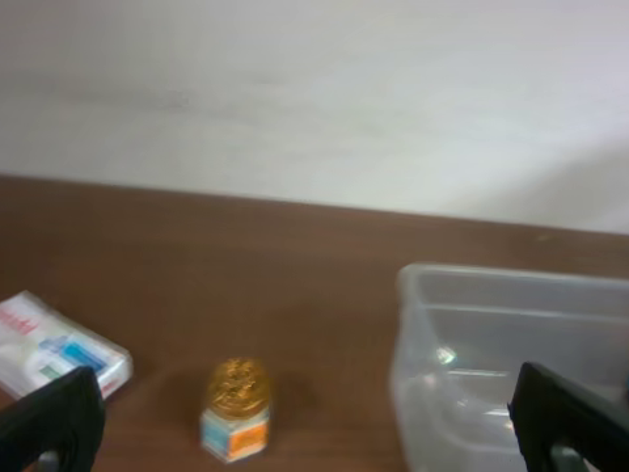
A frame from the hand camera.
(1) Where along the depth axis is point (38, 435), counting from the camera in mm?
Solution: 73 mm
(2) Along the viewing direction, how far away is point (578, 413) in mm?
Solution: 73 mm
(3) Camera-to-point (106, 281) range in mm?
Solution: 412 mm
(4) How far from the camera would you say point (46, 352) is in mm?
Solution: 278 mm
